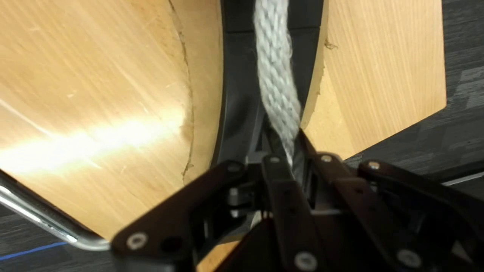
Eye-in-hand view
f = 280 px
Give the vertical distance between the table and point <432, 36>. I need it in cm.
about 0.0 centimetres
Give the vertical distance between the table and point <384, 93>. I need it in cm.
about 0.0 centimetres
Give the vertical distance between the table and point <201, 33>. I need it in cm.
about 5.4 centimetres
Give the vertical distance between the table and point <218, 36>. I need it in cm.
about 5.4 centimetres
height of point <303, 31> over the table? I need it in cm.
about 7.4 centimetres
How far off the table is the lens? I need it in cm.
about 25.3 centimetres
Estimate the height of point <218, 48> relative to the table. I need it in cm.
about 5.4 centimetres
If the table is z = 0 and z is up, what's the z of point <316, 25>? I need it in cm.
about 7.4 centimetres
